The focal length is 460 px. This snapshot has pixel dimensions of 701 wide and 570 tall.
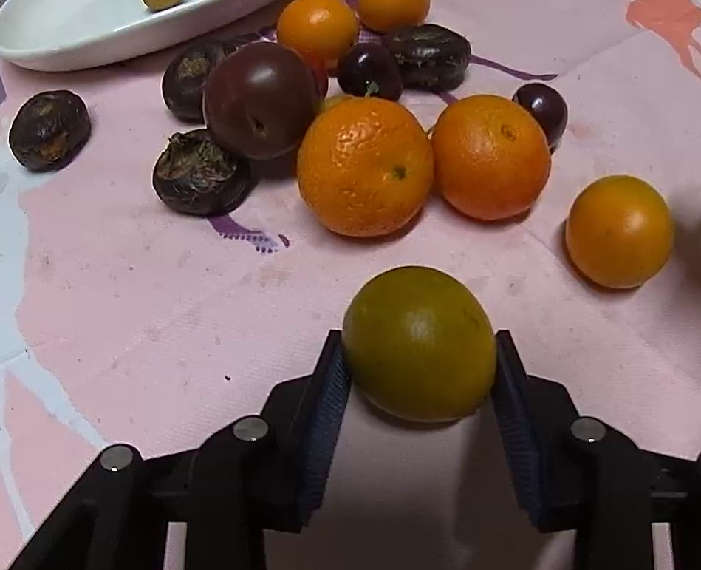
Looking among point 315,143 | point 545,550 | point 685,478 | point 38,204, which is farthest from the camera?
point 38,204

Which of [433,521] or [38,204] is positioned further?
[38,204]

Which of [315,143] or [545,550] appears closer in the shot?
[545,550]

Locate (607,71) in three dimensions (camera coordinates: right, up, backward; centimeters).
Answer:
(13.6, 11.3, -19.6)

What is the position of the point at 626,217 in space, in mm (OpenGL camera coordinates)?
(82, 19, -116)

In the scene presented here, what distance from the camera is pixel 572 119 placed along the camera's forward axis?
17.7 cm

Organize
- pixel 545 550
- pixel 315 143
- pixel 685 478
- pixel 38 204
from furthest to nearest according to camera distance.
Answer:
1. pixel 38 204
2. pixel 315 143
3. pixel 545 550
4. pixel 685 478

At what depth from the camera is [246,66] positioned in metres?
0.132

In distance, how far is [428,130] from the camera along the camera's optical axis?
178 millimetres

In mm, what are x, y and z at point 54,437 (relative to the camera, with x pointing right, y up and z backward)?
(-96, -51, -117)

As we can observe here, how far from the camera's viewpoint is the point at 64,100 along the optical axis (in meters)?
0.170

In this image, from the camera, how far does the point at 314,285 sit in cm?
14.2

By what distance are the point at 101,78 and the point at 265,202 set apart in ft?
0.442

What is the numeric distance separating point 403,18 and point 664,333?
18.9 centimetres

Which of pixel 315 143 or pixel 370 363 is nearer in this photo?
pixel 370 363

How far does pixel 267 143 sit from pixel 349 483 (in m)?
0.106

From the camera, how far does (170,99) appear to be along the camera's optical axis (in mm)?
175

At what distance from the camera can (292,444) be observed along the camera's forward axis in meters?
0.079

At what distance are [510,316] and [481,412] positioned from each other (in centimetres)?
3.2

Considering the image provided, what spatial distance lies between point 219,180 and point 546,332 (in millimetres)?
118

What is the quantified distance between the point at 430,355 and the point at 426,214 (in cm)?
7.0

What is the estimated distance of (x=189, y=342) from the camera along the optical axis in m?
0.134

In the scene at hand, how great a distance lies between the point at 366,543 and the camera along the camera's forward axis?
4.10 inches
